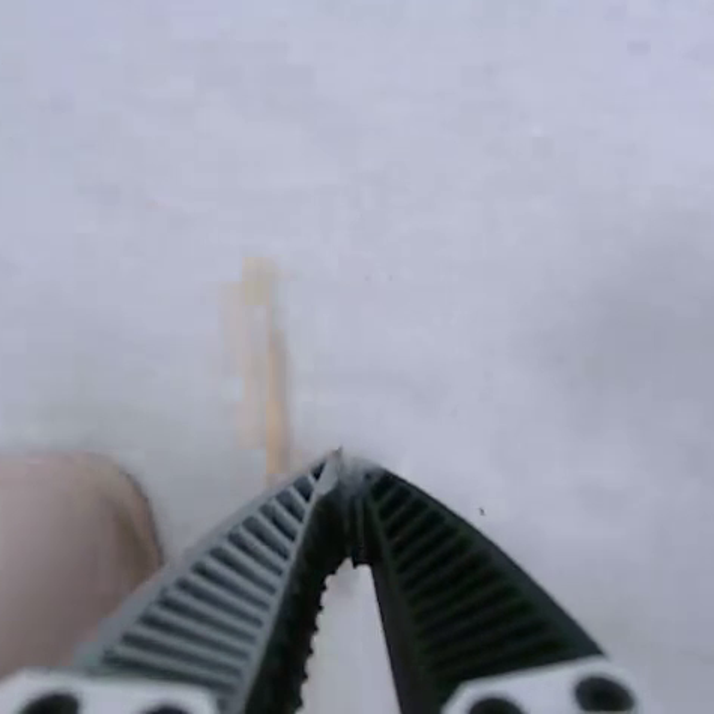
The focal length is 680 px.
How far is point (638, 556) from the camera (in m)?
0.19
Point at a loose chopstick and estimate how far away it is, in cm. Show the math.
Position in the image: (263, 370)
Edges: (236, 373), (287, 367)
Apparent span = sqrt((287 - 236)**2 + (373 - 367)**2) = 51 px
True span ~ 1.3 cm
Distance = focal length * true span / apparent span = 680 * 1.3 / 51 = 17.3 cm
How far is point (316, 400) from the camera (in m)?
0.17
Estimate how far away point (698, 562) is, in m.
0.19
